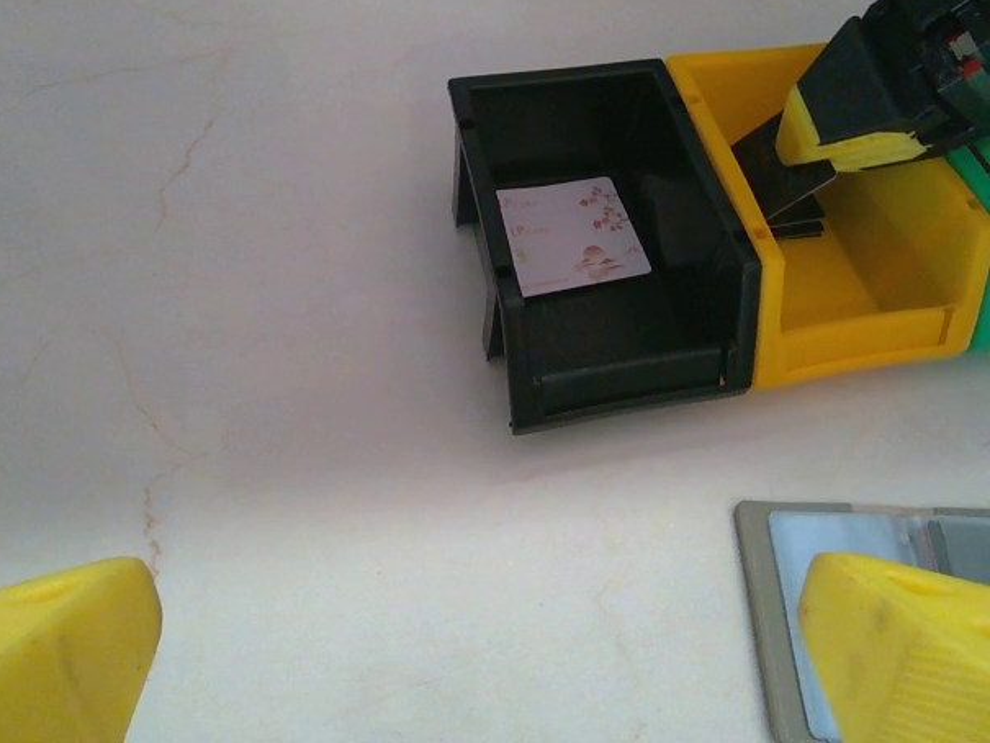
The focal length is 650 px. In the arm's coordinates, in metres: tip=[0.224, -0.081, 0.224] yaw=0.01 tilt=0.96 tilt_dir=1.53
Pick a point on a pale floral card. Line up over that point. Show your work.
Pale floral card: at (575, 236)
Spot straight below the gripper: (447, 667)
Error right in the image ≈ 0.072 m
Error up in the image ≈ 0.225 m
Image right, in the arm's axes = (cos(yaw), sin(yaw)) = (cos(0.01), sin(0.01)) = (1.000, 0.010)
Image up, in the arm's axes = (-sin(yaw), cos(yaw)) = (-0.010, 1.000)
Move = error right * image right + error up * image up = 0.072 * (1.000, 0.010) + 0.225 * (-0.010, 1.000) = (0.070, 0.226) m
Target = tip + move = (0.224, -0.081) + (0.070, 0.226) = (0.294, 0.145) m
Length of the move = sqrt(0.070^2 + 0.226^2) = 0.237 m
Lined up before the move (within 0.02 m)? 0.237 >= 0.02, so no
